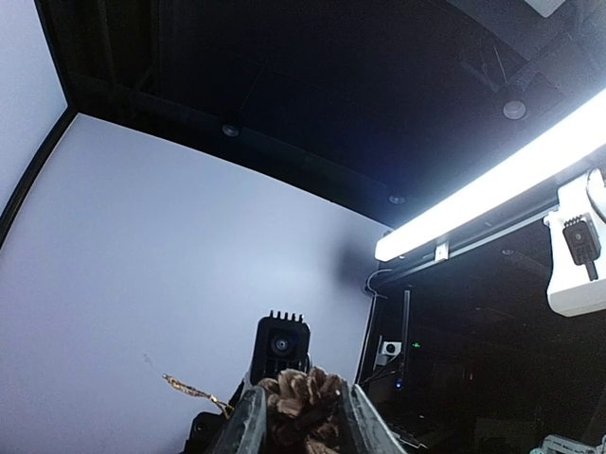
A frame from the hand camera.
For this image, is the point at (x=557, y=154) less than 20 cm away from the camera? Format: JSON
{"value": false}
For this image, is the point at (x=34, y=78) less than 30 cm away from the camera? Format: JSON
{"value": false}
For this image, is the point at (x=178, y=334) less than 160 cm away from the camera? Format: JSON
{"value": true}
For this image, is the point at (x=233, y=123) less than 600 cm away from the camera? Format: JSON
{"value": true}
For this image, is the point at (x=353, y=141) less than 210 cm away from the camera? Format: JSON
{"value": false}
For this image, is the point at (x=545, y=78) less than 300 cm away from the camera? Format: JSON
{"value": true}
